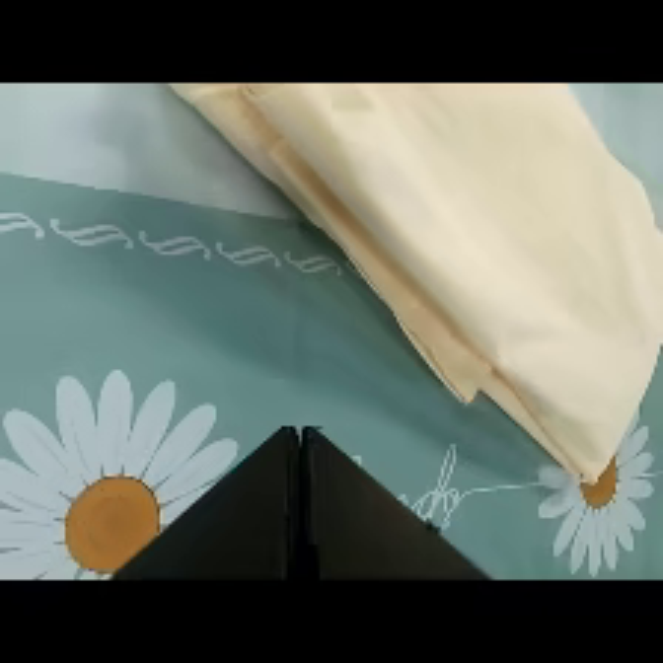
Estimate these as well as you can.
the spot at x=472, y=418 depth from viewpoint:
39.0 cm
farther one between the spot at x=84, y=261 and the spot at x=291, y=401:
The spot at x=291, y=401
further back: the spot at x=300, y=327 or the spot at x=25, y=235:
The spot at x=300, y=327
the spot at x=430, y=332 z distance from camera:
35.8 cm
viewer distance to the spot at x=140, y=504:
28.4 cm
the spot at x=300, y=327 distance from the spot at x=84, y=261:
10.2 cm
